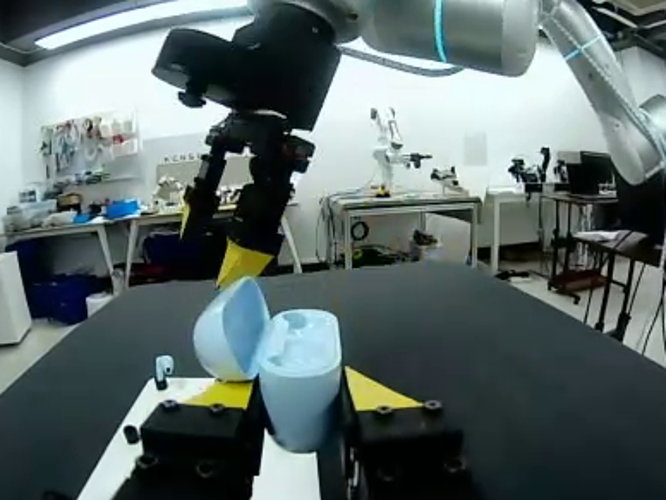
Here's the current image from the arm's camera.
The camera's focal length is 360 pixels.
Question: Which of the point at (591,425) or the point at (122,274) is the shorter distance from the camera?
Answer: The point at (591,425)

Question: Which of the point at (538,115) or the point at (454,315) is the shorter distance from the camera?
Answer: The point at (454,315)

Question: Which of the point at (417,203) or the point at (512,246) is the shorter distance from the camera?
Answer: The point at (417,203)

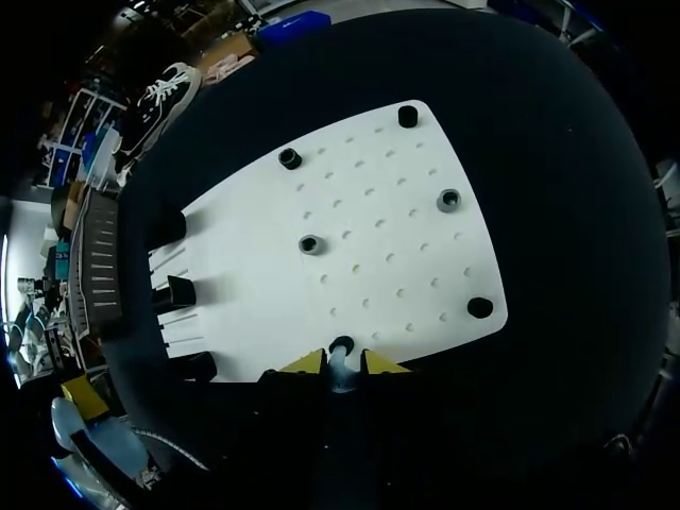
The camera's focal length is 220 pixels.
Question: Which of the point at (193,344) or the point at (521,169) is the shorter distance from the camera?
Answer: The point at (521,169)

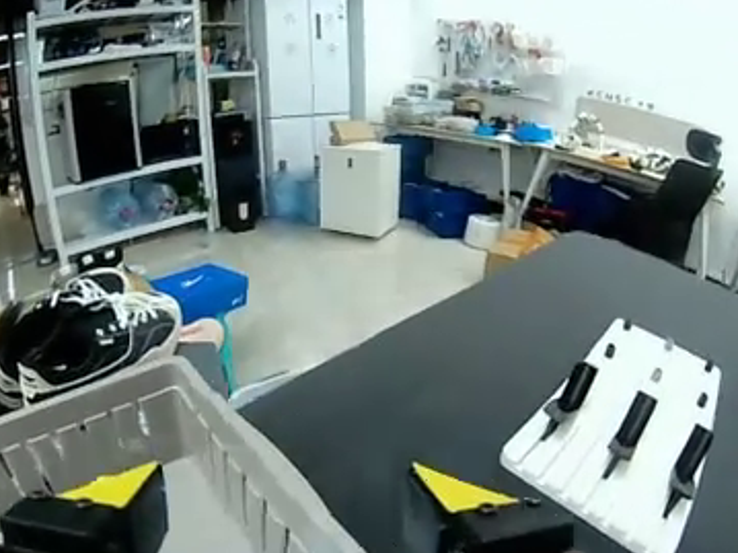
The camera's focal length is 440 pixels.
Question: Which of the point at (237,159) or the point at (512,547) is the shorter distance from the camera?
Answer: The point at (512,547)

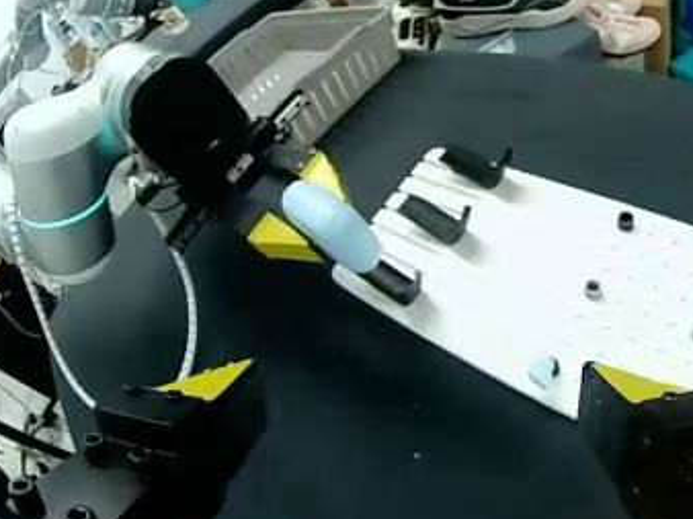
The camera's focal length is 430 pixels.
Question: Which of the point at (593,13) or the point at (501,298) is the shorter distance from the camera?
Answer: The point at (501,298)

